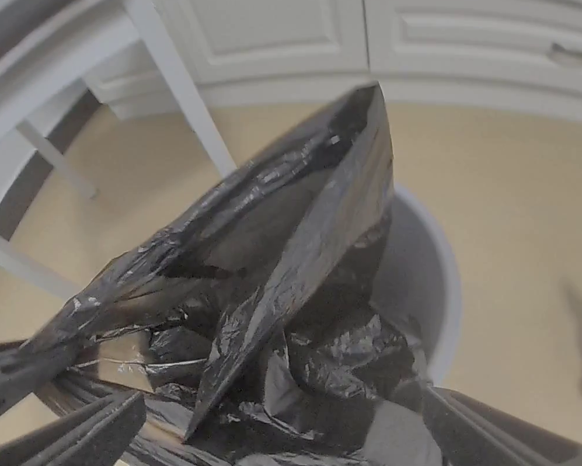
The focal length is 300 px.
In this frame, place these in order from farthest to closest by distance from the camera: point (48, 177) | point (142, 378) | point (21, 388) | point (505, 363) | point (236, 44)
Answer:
1. point (48, 177)
2. point (236, 44)
3. point (505, 363)
4. point (142, 378)
5. point (21, 388)

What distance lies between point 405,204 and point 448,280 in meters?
0.06

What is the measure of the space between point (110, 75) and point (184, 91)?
624 millimetres

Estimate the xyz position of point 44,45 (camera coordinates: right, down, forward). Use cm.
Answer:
(-22.9, -17.9, 20.5)

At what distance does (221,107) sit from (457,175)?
23.46 inches

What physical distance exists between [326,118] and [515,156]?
1.797 ft

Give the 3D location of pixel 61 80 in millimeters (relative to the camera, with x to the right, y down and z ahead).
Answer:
(-223, -152, 232)

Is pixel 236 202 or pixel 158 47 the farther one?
pixel 158 47

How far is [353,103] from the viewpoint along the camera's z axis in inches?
5.27

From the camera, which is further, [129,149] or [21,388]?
[129,149]

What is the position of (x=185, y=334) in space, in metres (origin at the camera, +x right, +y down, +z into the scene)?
(-0.072, 0.070, 0.196)

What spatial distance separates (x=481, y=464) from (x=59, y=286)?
21.21 inches

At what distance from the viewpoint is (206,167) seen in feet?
2.12

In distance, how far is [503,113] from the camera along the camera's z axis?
0.55 m

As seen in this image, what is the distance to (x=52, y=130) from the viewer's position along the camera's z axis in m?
0.83

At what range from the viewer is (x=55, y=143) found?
847 millimetres

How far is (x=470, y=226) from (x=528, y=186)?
150 mm

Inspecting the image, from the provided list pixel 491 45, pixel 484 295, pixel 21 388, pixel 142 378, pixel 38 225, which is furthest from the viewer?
pixel 38 225

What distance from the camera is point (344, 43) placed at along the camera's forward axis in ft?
1.75

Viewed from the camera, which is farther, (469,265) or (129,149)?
(129,149)

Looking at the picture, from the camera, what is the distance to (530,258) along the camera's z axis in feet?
1.28

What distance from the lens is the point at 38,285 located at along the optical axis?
1.207 feet

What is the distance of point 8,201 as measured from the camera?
71.3 cm
